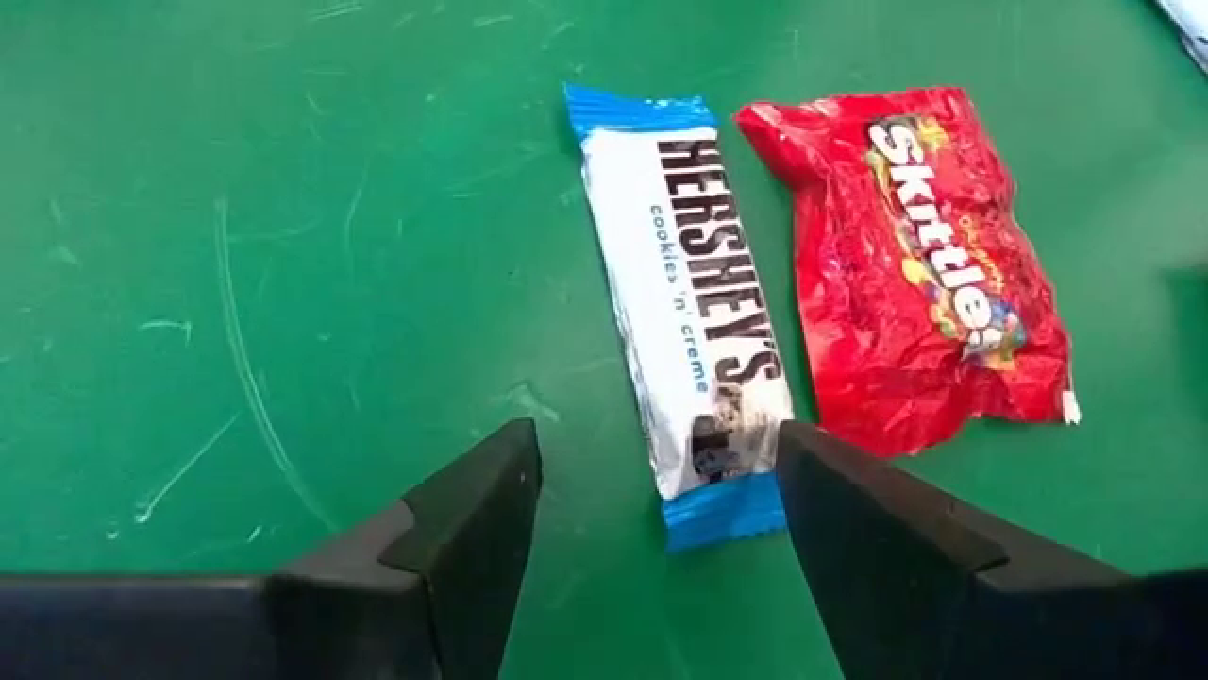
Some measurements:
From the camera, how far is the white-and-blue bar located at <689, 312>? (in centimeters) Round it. Around 11 centimeters.
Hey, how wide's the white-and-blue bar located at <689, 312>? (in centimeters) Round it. Around 3 centimeters.
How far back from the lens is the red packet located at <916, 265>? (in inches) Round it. Around 5 inches.
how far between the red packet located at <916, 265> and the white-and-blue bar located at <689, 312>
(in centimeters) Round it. Around 5 centimeters.
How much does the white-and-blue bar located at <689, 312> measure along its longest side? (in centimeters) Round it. Around 9 centimeters.
